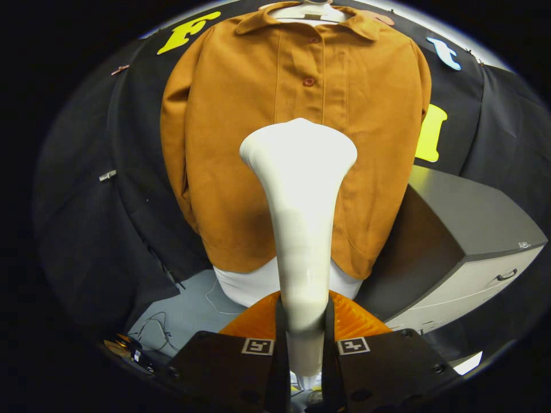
Question: What is the depth value of point (419,141)?
Options: 57.1 cm | 127.9 cm | 191.4 cm | 85.4 cm
Answer: 57.1 cm

Question: What is the distance between the camera and the white garment at (245,286)?
Options: 27.0 cm | 38.7 cm | 55.4 cm | 79.3 cm
Answer: 38.7 cm

Question: From where the camera stands, is point (435,206) or point (165,120) closer?
Options: point (435,206) | point (165,120)
Answer: point (435,206)

Question: Estimate, in the real 3D scene, the distance from the white garment at (245,286) to point (435,206).
Options: 40.9 cm | 20.9 cm | 79.8 cm
Answer: 40.9 cm

Question: Need the farther of point (149,177) and point (177,311) from the camera.
Options: point (177,311) | point (149,177)
Answer: point (177,311)

Question: Tell me the distance from the viewpoint to point (245,212).
Options: 28.2 cm | 8.4 cm | 15.3 cm | 4.6 cm
Answer: 28.2 cm

